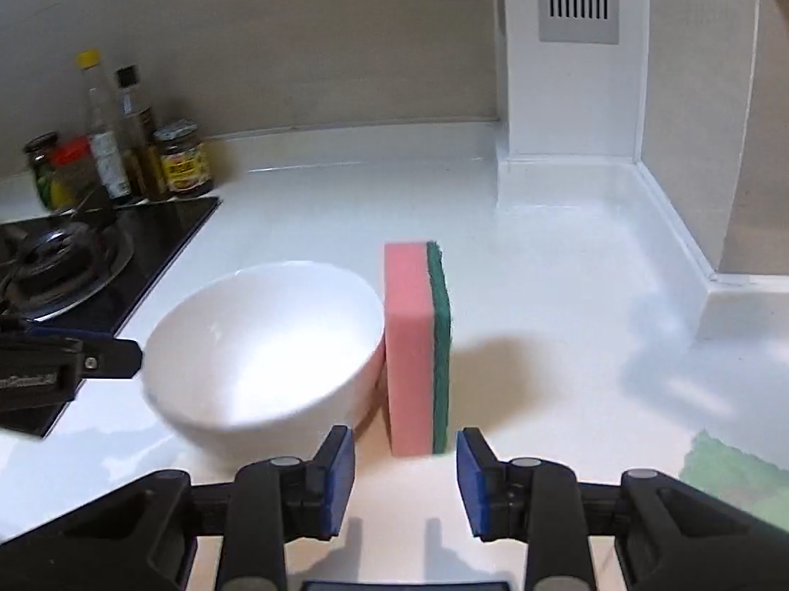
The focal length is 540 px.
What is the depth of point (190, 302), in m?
0.381
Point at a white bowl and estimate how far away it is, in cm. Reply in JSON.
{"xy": [271, 355], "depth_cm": 40.8}
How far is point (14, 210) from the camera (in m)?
0.750
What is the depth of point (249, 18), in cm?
62.1
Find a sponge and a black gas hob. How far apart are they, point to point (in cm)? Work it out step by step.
Sponge: pixel (418, 316), depth: about 26.9 cm
Black gas hob: pixel (148, 236), depth: about 60.9 cm
Gap in the image plane: about 33.9 cm
Depth gap = 60.9 - 26.9 = 34.0 cm
Distance = sqrt(gap in the image plane^2 + depth gap^2) = sqrt(33.9^2 + 34.0^2) = 48.0 cm
